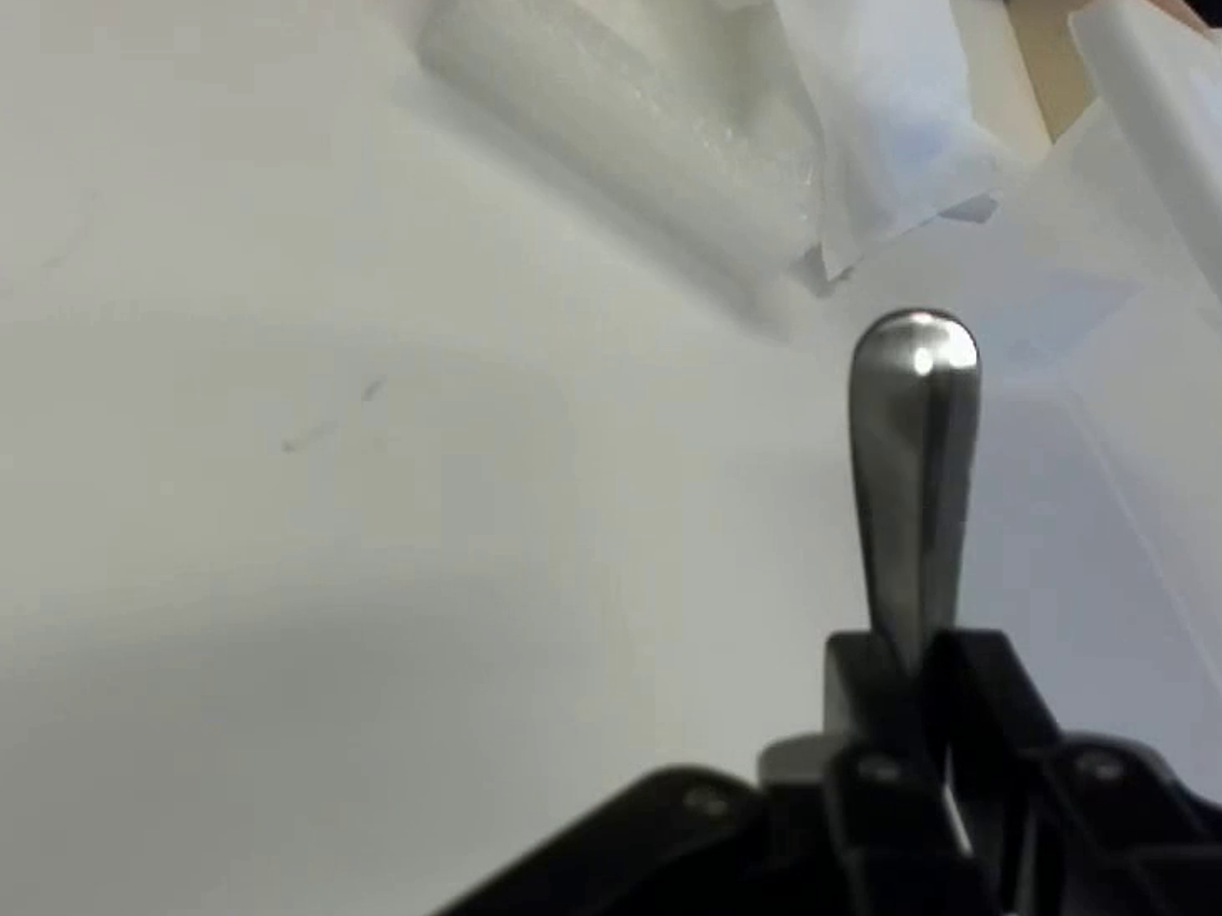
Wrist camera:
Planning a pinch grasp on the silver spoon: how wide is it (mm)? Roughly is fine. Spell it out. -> sixteen millimetres
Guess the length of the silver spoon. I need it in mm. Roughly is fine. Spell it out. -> fifty millimetres
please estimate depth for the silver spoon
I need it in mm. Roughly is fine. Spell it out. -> one hundred sixty-nine millimetres
